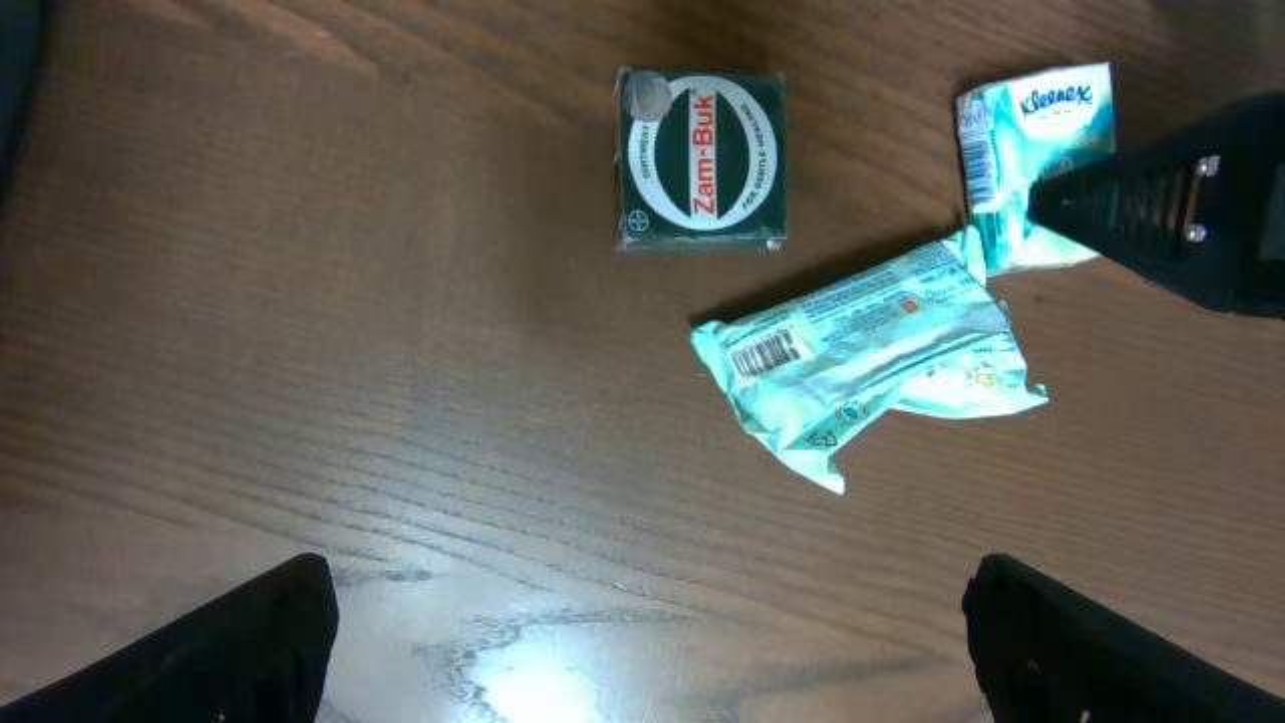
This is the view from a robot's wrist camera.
The teal packet near x=1037, y=119 would end up on which side, right or left, if the picture were turned through 180°?
=> left
Reading the photo as a north-up map, which of the barcode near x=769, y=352 or the teal packet near x=1037, y=119 would you reach first when walking in from its southern edge?
=> the barcode
After swapping the positions of the barcode and the teal packet near x=1037, y=119 in an editor, which side of the teal packet near x=1037, y=119 is the barcode on, left or right?
=> right
To hide the green packet near x=890, y=342, which half of the photo should you cover, the right or left?
=> right
Looking from the bottom of the picture upward, is the teal packet near x=1037, y=119 seen later than the barcode?
=> yes
Should a centred tool travel away from or towards the right side of the frame to grab the green packet near x=890, y=342?
=> towards
